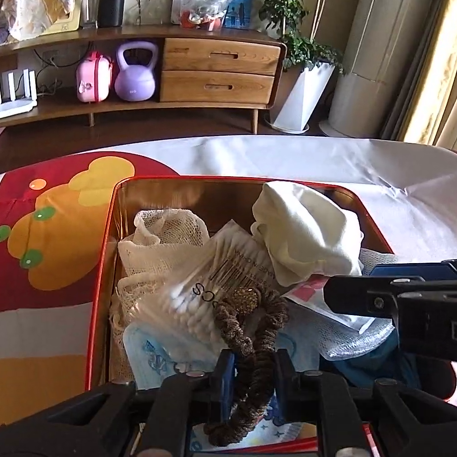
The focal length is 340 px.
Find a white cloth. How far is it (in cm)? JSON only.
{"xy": [308, 235], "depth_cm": 17.4}
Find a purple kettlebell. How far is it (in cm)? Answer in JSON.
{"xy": [135, 80], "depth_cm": 115.1}
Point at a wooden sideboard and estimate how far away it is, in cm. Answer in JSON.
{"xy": [228, 68], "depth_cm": 122.9}
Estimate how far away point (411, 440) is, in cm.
6.1
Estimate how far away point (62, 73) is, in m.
1.208
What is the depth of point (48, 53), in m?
1.122
